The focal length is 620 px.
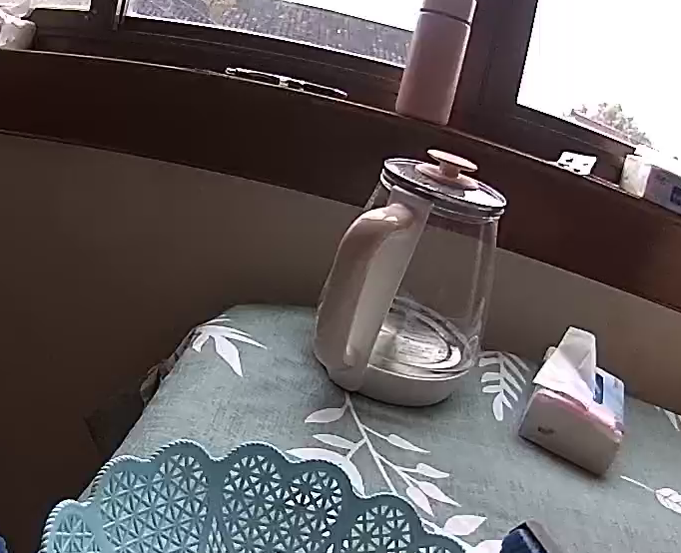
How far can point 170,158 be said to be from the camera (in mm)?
708

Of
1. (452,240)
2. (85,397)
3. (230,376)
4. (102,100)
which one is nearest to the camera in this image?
(230,376)

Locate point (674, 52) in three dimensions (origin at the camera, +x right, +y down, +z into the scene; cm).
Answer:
(51.5, -35.2, 79.7)

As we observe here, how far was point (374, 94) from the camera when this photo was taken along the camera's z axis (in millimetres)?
792

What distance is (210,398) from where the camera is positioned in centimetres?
42.3

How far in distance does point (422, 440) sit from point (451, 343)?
111mm

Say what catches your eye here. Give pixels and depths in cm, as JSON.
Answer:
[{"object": "pale blue basket", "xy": [255, 502], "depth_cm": 30.2}]

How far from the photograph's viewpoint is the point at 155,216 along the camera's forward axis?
28.54 inches

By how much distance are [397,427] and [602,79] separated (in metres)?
0.637

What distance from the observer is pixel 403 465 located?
1.406 ft

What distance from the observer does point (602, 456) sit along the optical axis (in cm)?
49.2

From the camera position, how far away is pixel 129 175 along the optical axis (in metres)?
0.714

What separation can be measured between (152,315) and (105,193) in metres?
0.168

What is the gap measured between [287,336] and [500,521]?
0.265 metres

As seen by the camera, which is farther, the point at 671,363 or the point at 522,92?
the point at 522,92

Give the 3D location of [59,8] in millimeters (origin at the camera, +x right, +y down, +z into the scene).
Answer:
(-387, -404, 768)

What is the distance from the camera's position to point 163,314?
0.756 meters

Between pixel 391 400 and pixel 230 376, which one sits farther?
pixel 391 400
